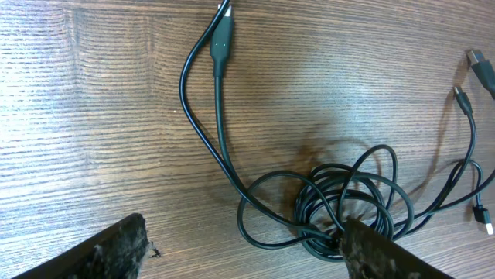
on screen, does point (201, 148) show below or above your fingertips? above
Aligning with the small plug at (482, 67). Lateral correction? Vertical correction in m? 0.219 right and 0.031 up
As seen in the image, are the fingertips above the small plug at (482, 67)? no
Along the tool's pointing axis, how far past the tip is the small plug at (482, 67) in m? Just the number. 0.168
